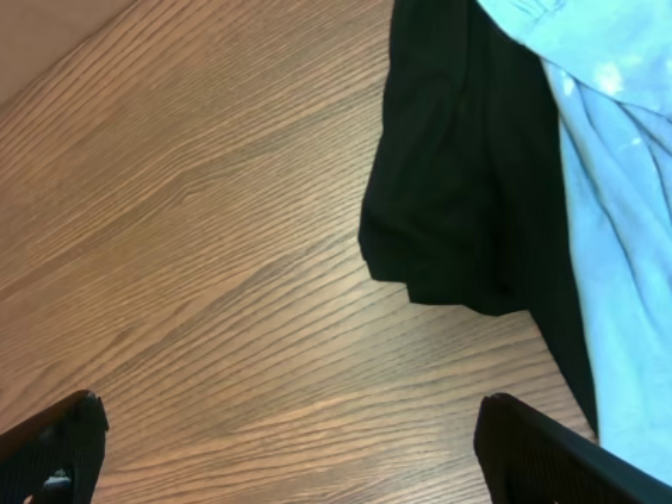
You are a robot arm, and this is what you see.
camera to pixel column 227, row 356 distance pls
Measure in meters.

Roughly 0.385 m.

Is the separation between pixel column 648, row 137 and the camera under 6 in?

No.

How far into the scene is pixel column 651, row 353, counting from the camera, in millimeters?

The depth is 304 mm.

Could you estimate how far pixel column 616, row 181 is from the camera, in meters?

Around 0.283 m.

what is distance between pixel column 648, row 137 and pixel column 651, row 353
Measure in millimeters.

133 mm or so.

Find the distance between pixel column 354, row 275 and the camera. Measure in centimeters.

It's about 35.5 cm away.

